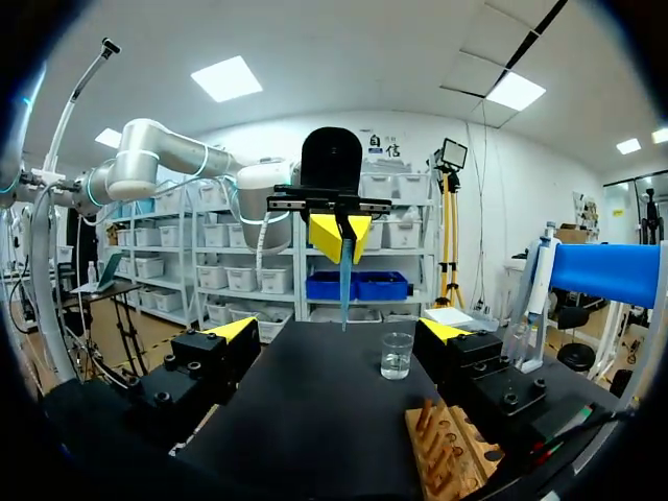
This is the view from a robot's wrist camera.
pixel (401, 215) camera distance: 1748 mm
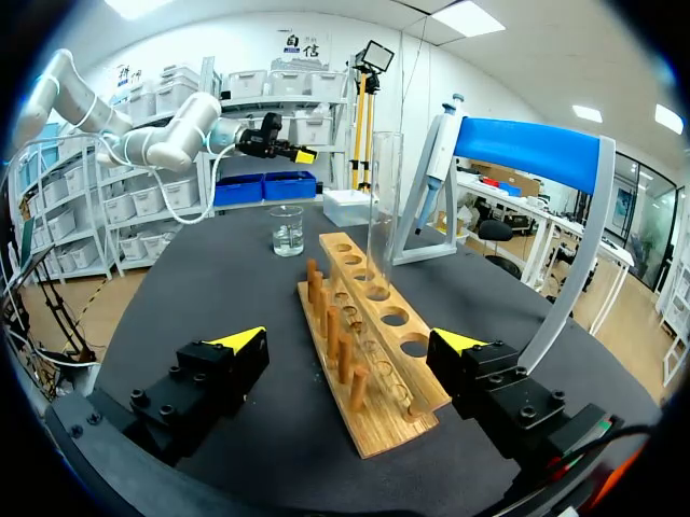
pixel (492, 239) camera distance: 1351 mm
